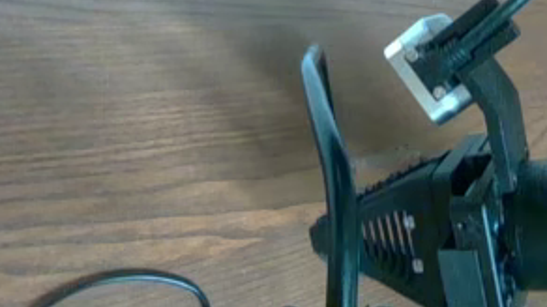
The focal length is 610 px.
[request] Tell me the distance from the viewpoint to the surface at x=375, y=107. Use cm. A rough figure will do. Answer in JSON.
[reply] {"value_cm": 55}
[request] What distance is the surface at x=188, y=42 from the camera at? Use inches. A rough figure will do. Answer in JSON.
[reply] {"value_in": 19}
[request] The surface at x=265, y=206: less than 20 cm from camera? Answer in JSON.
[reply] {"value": false}
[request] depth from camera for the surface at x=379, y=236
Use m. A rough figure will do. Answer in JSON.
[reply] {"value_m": 0.28}
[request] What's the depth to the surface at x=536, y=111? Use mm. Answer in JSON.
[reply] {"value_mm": 658}
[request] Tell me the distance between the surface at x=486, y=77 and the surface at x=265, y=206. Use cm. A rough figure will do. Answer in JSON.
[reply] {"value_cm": 26}
